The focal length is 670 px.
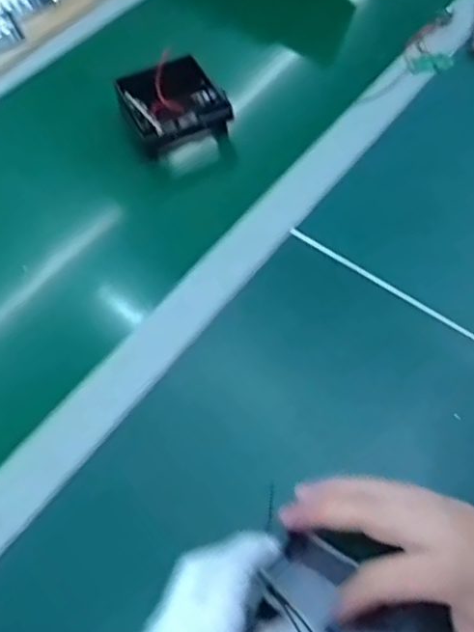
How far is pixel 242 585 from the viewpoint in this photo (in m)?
0.37

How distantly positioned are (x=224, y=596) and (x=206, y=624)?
0.049 ft

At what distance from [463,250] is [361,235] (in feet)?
0.30

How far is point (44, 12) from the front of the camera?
726 mm

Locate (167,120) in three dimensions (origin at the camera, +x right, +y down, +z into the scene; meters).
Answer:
(-0.069, -0.195, 0.650)

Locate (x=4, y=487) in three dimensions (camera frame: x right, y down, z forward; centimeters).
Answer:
(-15.5, 11.2, 48.8)

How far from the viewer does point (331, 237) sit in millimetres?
581

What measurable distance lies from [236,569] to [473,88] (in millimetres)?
511

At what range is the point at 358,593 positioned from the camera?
1.311ft

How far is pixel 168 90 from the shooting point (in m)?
0.66

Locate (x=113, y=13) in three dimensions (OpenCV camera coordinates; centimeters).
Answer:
(-13.5, -32.9, 70.3)

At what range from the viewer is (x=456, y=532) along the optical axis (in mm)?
385

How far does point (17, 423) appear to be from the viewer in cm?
109.3

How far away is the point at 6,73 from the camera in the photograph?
0.68 metres

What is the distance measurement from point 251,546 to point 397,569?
0.08 metres

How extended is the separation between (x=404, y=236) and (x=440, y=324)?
0.10 metres

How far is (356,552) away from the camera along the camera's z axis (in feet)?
1.33
